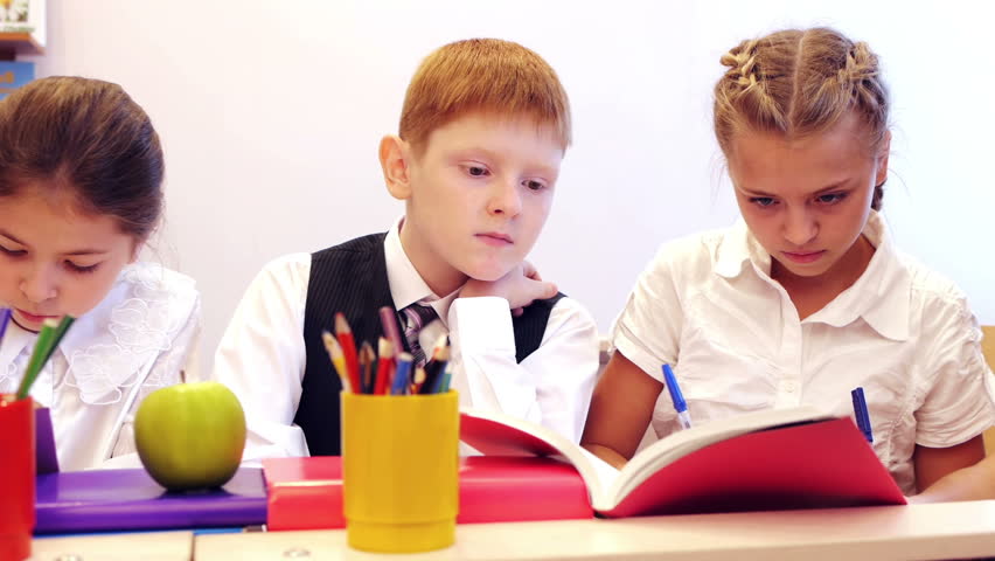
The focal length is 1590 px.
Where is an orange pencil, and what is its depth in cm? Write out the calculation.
Location: (348, 352)
Endpoints: (339, 313), (359, 393)
Size in the image = √((359 − 339)² + (393 − 313)²) = 82 px
Real size ≈ 5.4 cm
Distance = focal length × real size ÷ size in the image = 1590 × 5.4 ÷ 82 = 104.7 cm
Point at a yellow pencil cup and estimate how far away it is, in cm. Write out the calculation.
Location: (401, 471)
Endpoints: (401, 395), (401, 552)
Size in the image = 552 − 395 = 157 px
Real size ≈ 10.3 cm
Distance = focal length × real size ÷ size in the image = 1590 × 10.3 ÷ 157 = 104.3 cm
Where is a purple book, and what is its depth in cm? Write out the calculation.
Location: (143, 503)
Endpoints: (35, 505), (264, 503)
Size in the image = √((264 − 35)² + (505 − 503)²) = 229 px
Real size ≈ 16.2 cm
Distance = focal length × real size ÷ size in the image = 1590 × 16.2 ÷ 229 = 112.5 cm
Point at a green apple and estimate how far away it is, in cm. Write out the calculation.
Location: (190, 435)
Endpoints: (138, 449), (244, 421)
Size in the image = √((244 − 138)² + (449 − 421)²) = 110 px
Real size ≈ 8.2 cm
Distance = focal length × real size ÷ size in the image = 1590 × 8.2 ÷ 110 = 118.5 cm
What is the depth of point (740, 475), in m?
1.187
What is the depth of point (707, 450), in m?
1.130
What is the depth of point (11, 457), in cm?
101.9
